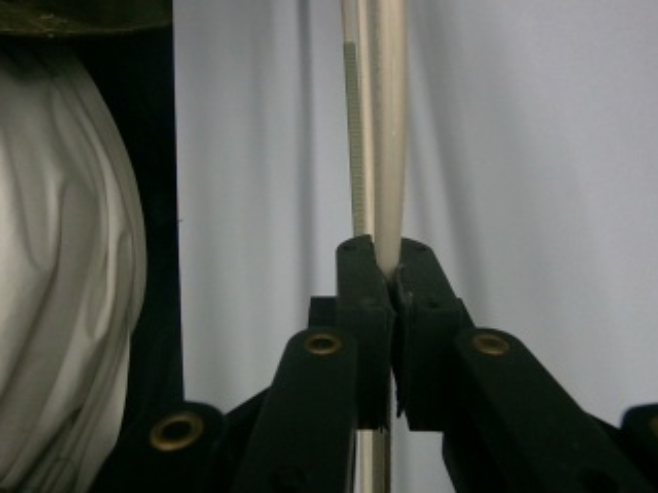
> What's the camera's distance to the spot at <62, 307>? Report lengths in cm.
Approximately 24.9 centimeters
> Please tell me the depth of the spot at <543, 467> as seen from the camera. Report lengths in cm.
Approximately 5.0 centimeters
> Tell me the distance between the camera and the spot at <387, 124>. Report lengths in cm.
Approximately 9.0 centimeters
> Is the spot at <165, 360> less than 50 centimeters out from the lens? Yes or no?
Yes
